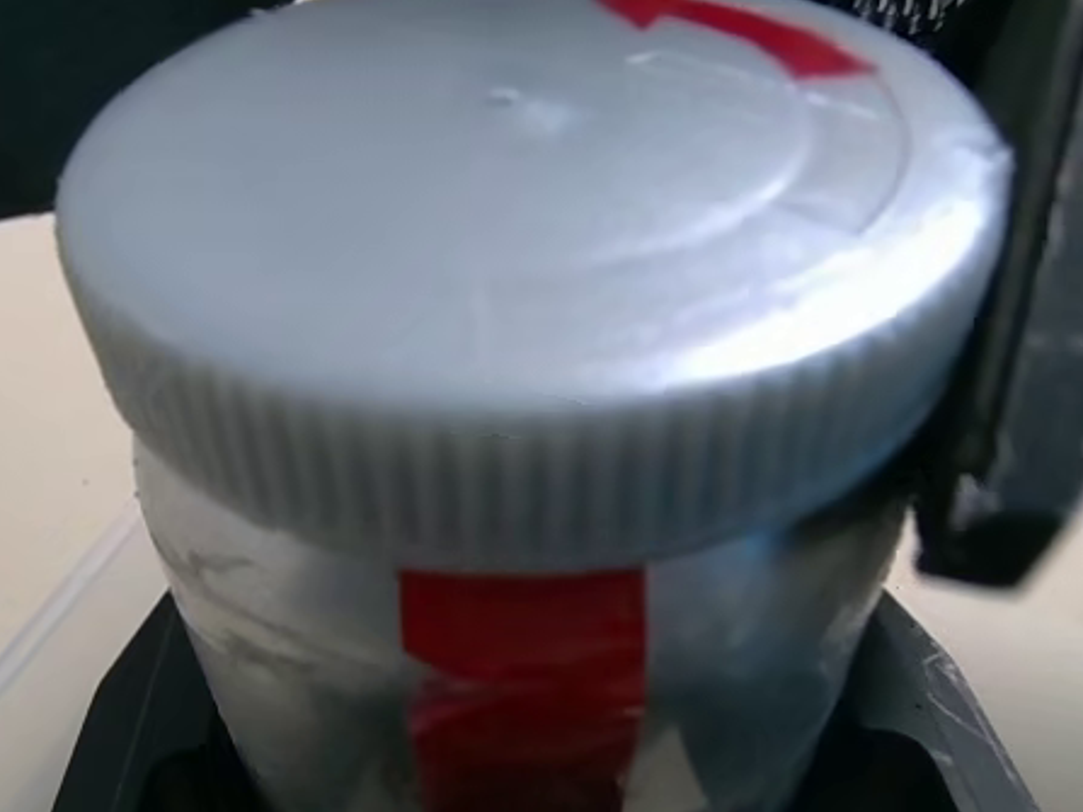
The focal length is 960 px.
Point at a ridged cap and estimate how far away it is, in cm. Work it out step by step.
Position in the image: (497, 267)
Edges: (66, 269), (987, 269)
Size in the image = 987 − 66 = 921 px
Real size ≈ 5.3 cm
Depth = focal length × real size ÷ size in the image = 960 × 5.3 ÷ 921 = 5.5 cm
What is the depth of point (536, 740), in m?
0.065
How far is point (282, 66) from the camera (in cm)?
7.0
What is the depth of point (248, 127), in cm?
6.4
